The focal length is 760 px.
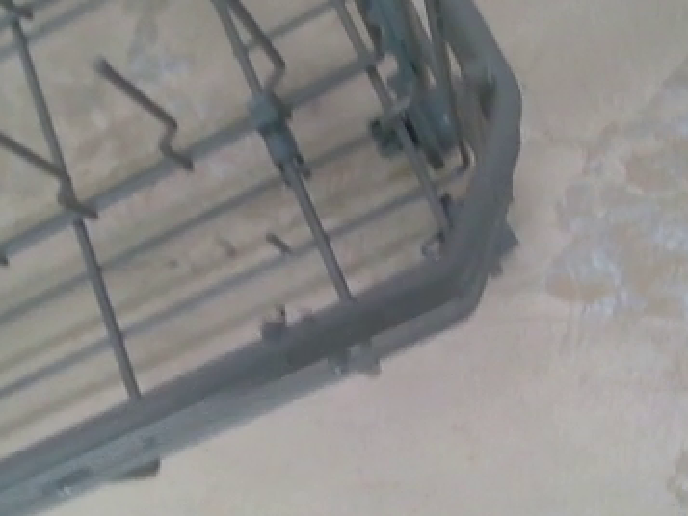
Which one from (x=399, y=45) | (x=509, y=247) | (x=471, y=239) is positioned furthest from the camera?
(x=509, y=247)

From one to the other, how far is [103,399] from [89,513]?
4.6 cm

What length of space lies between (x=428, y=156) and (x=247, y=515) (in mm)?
157

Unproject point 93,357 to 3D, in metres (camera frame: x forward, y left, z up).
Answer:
(0.324, 0.108, -0.043)

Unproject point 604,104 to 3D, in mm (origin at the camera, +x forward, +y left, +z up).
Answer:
(302, -103, 61)

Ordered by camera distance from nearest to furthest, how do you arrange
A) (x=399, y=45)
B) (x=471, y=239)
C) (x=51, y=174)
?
(x=471, y=239) → (x=399, y=45) → (x=51, y=174)

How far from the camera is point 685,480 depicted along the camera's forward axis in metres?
0.27

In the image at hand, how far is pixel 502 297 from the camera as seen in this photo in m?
0.29

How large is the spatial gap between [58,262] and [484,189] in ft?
0.82

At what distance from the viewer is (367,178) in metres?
0.31

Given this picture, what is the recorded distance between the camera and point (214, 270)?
321 mm

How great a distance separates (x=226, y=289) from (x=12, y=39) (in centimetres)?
17.8

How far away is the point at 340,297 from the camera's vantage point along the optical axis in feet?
1.00

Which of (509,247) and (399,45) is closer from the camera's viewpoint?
(399,45)

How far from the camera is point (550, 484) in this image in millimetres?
276

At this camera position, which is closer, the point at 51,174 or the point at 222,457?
the point at 222,457

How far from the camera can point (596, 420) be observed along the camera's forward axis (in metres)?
0.28

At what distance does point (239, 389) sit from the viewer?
0.488ft

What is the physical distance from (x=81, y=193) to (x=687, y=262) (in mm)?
257

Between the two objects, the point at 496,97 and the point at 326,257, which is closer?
the point at 496,97

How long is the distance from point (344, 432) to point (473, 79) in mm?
181

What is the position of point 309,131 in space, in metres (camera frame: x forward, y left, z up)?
(0.326, 0.015, 0.054)

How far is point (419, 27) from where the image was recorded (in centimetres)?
23.7
